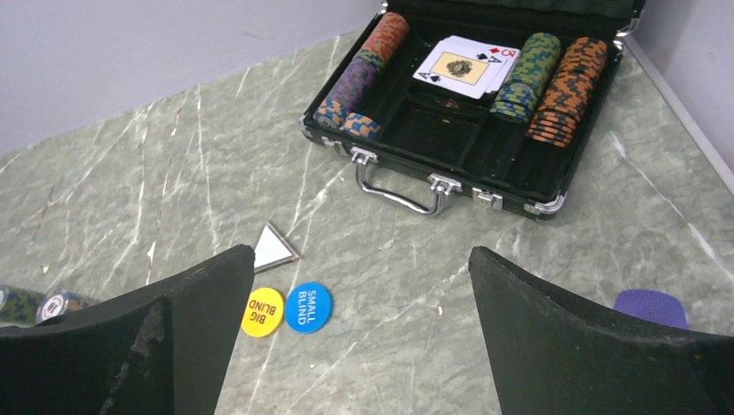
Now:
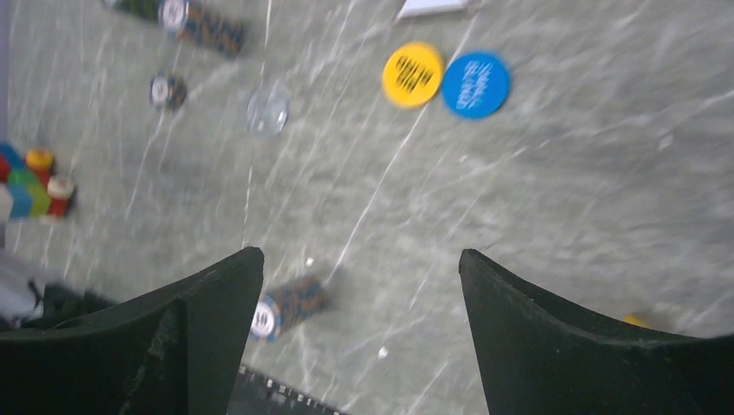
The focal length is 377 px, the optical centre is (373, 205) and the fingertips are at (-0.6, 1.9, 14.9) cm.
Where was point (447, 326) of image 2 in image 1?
out of view
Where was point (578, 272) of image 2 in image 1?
out of view
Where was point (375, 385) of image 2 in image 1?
out of view
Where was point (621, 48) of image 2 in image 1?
[392, 259]
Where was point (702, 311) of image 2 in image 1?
out of view
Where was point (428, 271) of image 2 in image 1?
out of view
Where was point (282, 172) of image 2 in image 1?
out of view
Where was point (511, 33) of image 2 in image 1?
[324, 266]
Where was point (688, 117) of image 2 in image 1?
[445, 291]
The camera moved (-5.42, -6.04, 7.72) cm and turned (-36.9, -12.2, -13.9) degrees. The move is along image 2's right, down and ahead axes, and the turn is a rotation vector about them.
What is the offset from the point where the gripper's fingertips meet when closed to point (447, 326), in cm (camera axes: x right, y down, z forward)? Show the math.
Match in image 1: out of view, so can't triangulate
Depth ≈ 30.7 cm
Right of the camera = (x - centre x) · depth / focal length = (447 - 373) · 30.7 / 377 = 6.0 cm
Down from the camera = (y - centre y) · depth / focal length = (326 - 205) · 30.7 / 377 = 9.9 cm
From the fingertips = (right, down, depth) - fingertips = (6.0, 9.9, 30.7) - (-0.6, 1.9, 14.9) = (6.6, 8.0, 15.8) cm
Is that point where the fingertips would close? no
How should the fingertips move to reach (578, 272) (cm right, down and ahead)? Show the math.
Match in image 1: out of view, so can't triangulate
Depth ≈ 26.5 cm
Right of the camera = (x - centre x) · depth / focal length = (578 - 373) · 26.5 / 377 = 14.4 cm
Down from the camera = (y - centre y) · depth / focal length = (272 - 205) · 26.5 / 377 = 4.7 cm
From the fingertips = (right, down, depth) - fingertips = (14.4, 4.7, 26.5) - (-0.6, 1.9, 14.9) = (15.0, 2.8, 11.6) cm
Is that point where the fingertips would close? no
